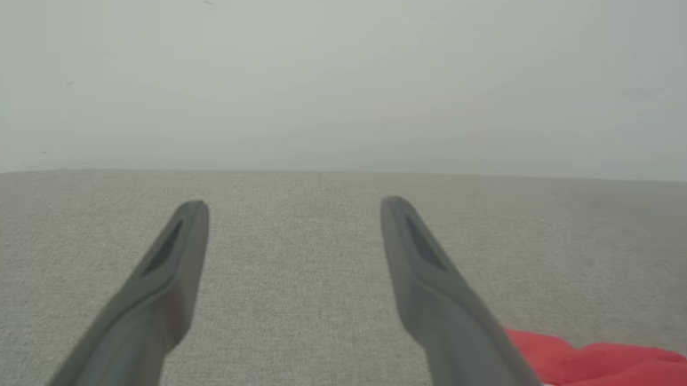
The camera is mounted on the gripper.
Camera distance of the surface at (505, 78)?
25.8 in

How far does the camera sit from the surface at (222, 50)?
23.6 in

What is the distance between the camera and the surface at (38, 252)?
13.1 in

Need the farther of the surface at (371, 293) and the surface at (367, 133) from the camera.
The surface at (367, 133)

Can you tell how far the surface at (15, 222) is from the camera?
14.6 in

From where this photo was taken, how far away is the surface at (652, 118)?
28.0 in

